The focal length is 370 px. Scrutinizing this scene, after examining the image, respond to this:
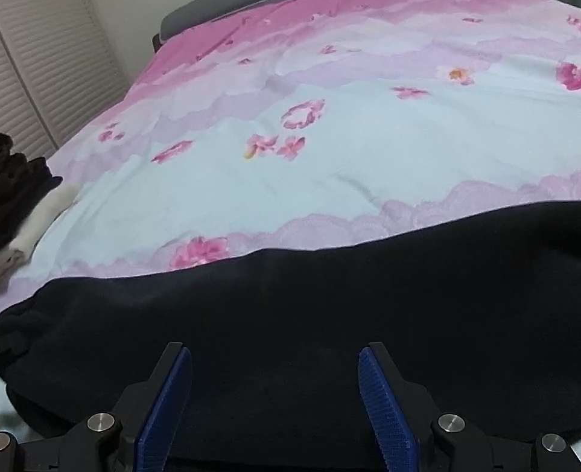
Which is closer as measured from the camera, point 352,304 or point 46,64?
point 352,304

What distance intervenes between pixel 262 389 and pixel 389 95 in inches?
14.64

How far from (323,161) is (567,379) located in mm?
311

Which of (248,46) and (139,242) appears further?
(248,46)

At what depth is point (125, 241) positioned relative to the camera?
413 mm

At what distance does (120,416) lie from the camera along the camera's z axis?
0.246 ft

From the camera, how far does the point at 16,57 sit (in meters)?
1.33

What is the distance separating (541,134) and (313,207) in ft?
0.81

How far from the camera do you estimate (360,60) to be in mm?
570

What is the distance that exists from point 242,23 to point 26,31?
1.20 metres

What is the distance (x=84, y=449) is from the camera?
0.199 feet

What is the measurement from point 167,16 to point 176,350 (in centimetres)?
235.2

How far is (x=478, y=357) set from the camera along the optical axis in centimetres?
15.4

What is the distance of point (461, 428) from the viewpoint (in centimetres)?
7.0

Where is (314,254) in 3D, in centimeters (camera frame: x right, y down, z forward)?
(1.5, 1.2, 24.4)

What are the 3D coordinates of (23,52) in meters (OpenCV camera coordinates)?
(-1.360, -0.969, 1.379)

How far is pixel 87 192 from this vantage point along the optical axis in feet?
2.02

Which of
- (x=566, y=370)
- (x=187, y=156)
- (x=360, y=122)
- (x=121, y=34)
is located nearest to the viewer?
(x=566, y=370)

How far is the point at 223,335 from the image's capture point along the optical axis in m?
0.21

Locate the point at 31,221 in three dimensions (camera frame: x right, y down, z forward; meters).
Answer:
(-0.442, -0.030, 0.525)

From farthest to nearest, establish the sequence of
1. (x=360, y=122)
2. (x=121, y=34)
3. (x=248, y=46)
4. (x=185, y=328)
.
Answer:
(x=121, y=34) → (x=248, y=46) → (x=360, y=122) → (x=185, y=328)

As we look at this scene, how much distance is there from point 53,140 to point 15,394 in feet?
5.96

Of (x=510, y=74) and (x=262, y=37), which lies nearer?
(x=510, y=74)
